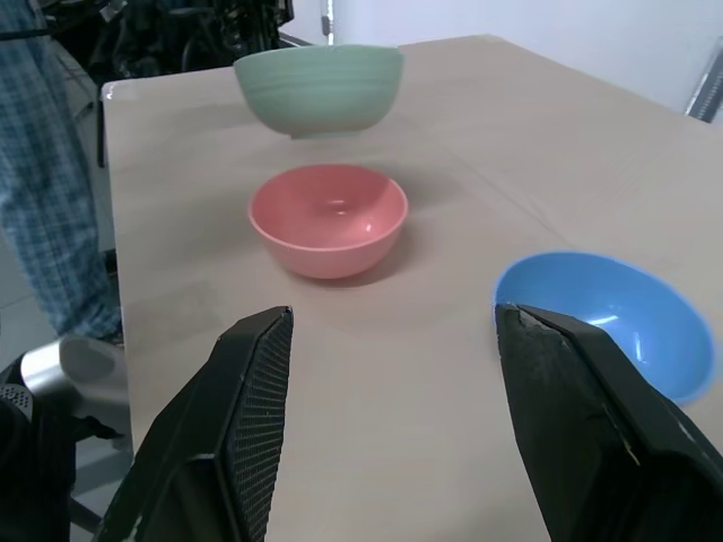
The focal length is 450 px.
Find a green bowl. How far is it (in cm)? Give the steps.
Pixel: (318, 90)
Opposite edges: (244, 95), (398, 87)
Apparent span = sqrt((398 - 244)^2 + (95 - 87)^2) = 154 px
Real span: about 11.7 cm
Distance = focal length * real span / apparent span = 450 * 11.7 / 154 = 34.2 cm
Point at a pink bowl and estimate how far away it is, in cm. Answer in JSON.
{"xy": [328, 219], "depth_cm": 41.5}
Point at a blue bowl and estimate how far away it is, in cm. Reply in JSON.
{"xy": [659, 330], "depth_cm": 29.5}
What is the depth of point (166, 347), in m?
0.325
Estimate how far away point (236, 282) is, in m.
0.369
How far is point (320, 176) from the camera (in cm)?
40.8
